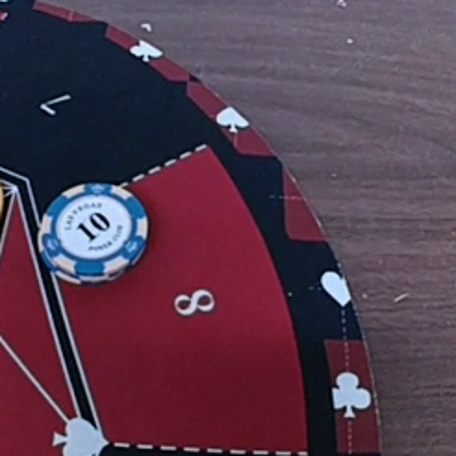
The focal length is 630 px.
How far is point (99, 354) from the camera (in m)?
0.217
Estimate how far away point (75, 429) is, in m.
0.203
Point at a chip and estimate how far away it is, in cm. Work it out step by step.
Location: (93, 234)
Opposite edges: (39, 233), (147, 233)
Apparent size = 147 − 39 = 108 px
Actual size ≈ 4.0 cm
Distance = focal length × actual size ÷ apparent size = 630 × 4.0 ÷ 108 = 23.3 cm
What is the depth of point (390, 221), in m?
0.254
